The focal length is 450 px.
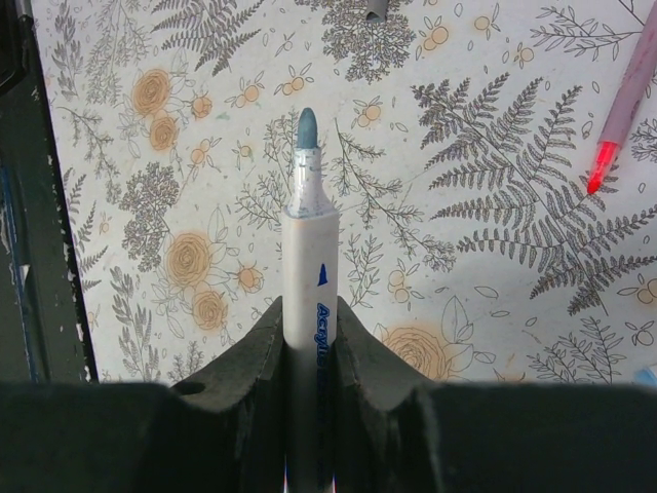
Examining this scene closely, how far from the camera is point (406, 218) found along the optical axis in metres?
0.26

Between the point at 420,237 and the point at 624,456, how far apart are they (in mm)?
231

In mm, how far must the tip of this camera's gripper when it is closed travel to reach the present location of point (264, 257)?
151

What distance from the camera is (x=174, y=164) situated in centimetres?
33.6

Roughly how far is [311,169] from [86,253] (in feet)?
1.10

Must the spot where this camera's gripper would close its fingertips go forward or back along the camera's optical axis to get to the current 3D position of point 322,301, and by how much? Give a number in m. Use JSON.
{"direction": "back", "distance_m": 0.054}

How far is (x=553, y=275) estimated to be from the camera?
23.1 centimetres

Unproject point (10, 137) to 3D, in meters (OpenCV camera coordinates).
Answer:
(-0.309, -0.106, 0.418)

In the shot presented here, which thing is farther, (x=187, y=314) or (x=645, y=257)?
(x=187, y=314)

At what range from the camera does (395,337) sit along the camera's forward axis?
0.838ft

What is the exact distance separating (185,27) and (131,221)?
162 millimetres

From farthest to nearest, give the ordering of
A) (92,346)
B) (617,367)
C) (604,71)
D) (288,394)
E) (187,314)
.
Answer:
(92,346) → (187,314) → (604,71) → (617,367) → (288,394)

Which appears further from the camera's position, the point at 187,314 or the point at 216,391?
the point at 187,314

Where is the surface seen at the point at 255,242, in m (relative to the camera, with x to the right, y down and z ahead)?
(-0.050, -0.002, 0.299)

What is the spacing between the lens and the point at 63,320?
1.168ft

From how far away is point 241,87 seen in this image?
0.32m

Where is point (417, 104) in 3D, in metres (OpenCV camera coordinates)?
(0.053, -0.086, 0.271)

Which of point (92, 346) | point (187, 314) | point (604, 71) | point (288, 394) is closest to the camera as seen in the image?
point (288, 394)

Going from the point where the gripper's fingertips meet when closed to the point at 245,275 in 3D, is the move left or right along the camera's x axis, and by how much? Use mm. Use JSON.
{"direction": "left", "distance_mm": 50}

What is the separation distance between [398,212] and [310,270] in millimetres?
181

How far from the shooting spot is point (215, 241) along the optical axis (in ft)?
1.02

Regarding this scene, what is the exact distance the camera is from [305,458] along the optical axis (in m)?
0.10

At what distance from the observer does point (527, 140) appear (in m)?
0.24

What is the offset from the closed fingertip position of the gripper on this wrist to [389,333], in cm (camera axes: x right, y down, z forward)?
(4.1, 3.0, 10.8)

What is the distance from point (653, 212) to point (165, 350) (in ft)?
1.00

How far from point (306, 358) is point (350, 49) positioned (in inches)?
9.82

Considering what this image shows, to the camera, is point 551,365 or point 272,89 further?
point 272,89
